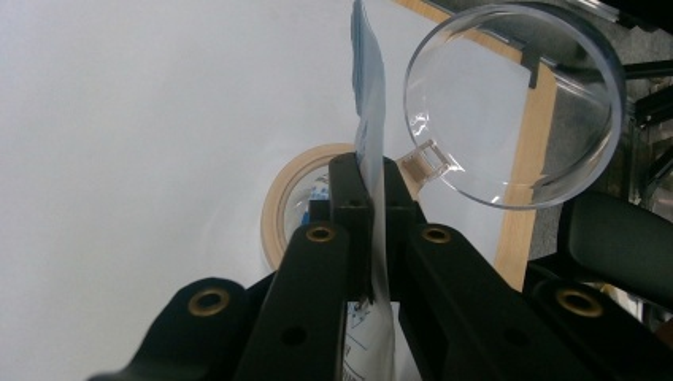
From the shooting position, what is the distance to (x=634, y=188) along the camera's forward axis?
1.16 m

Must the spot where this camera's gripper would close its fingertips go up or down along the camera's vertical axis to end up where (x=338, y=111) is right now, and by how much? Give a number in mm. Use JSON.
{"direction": "up", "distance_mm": 66}

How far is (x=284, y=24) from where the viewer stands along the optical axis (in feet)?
0.95

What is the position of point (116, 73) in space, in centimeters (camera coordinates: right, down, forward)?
(-16.0, -8.5, 24.8)

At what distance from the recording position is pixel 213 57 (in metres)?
0.27

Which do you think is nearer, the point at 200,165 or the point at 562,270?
the point at 200,165

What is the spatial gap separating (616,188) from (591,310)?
4.620 ft

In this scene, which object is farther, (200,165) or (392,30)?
(392,30)

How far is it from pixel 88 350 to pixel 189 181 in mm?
118

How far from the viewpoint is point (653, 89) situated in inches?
49.59

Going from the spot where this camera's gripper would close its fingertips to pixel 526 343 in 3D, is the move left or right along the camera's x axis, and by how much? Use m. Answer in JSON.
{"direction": "right", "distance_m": 0.018}

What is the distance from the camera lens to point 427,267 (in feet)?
0.22

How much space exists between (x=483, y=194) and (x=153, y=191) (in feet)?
0.68

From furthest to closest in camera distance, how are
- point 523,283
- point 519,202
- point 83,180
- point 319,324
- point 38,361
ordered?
point 523,283, point 83,180, point 38,361, point 519,202, point 319,324

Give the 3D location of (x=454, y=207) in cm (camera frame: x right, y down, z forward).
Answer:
(9.8, 1.3, 28.5)

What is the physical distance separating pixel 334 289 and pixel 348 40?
0.28m

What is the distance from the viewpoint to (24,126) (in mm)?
227

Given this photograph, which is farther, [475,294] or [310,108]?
[310,108]

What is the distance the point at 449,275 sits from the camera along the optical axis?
0.06m

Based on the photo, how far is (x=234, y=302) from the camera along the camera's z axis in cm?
6.1

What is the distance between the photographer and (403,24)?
318mm

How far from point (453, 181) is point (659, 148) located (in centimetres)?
154.2

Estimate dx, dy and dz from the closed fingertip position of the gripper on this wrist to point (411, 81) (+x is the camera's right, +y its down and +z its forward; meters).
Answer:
(0.022, -0.049, 0.035)

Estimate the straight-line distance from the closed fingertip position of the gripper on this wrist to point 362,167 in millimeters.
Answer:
12

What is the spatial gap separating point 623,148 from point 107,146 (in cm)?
151.3

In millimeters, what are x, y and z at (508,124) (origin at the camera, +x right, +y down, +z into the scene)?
(158, -61, 314)

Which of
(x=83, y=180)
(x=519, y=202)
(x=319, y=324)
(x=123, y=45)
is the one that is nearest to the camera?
(x=319, y=324)
